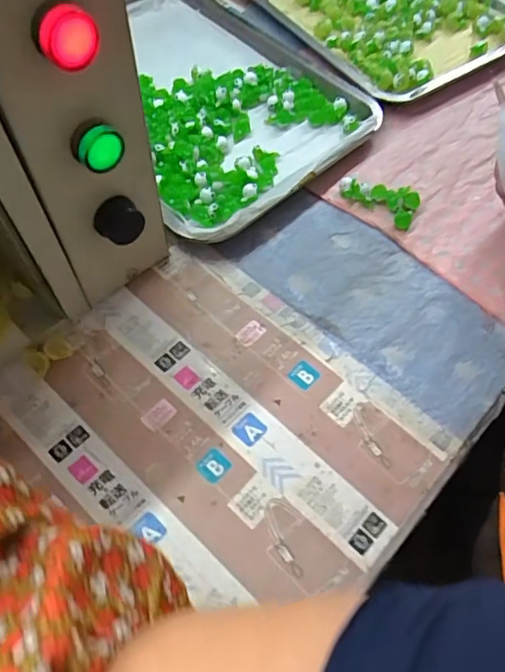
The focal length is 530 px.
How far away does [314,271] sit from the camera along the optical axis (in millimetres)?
458

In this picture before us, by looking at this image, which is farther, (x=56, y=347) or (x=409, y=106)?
(x=409, y=106)

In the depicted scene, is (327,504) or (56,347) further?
(56,347)

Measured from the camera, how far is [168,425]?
392 millimetres

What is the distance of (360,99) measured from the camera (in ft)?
1.79

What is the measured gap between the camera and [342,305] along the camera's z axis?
440 mm

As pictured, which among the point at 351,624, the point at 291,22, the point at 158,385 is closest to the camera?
the point at 351,624

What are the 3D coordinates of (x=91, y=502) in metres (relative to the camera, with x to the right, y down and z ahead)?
(-0.108, 0.112, 0.364)

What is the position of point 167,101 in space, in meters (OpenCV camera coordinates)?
(-0.085, -0.236, 0.538)

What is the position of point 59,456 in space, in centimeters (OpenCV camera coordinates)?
(-13.4, 8.4, 38.0)

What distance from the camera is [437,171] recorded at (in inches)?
20.41

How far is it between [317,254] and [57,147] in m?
0.23

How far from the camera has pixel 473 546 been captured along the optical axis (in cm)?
43.2

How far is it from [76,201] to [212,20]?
0.36m

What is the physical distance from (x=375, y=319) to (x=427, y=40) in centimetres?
39.4

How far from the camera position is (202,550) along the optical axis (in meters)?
0.35

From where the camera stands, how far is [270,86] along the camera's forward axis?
1.824 ft

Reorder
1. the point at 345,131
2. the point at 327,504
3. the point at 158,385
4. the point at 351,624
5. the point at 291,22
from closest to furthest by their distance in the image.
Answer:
the point at 351,624 < the point at 327,504 < the point at 158,385 < the point at 345,131 < the point at 291,22

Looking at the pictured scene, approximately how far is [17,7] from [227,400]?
0.28 meters

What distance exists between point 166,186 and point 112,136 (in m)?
0.17

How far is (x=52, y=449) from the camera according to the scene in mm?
382

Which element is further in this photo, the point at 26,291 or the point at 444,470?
the point at 26,291

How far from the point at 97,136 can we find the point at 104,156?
0.01m
